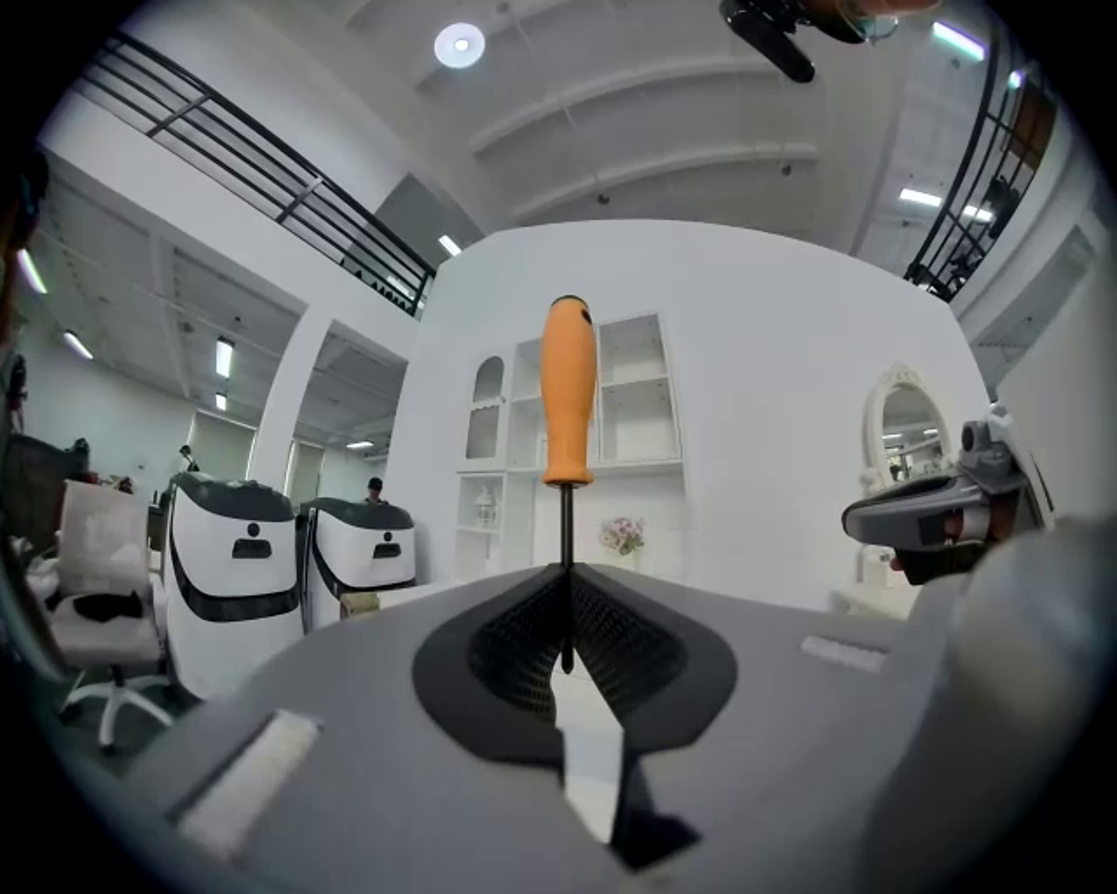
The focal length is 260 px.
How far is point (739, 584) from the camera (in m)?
0.81
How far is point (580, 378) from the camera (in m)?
0.12
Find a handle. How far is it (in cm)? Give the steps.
Pixel: (568, 336)
Edge pixels: (543, 390), (592, 390)
Size in the image = 592 - 543 = 49 px
Real size ~ 2.2 cm
Distance = focal length * real size / size in the image = 260 * 2.2 / 49 = 11.7 cm
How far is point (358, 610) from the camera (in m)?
0.73
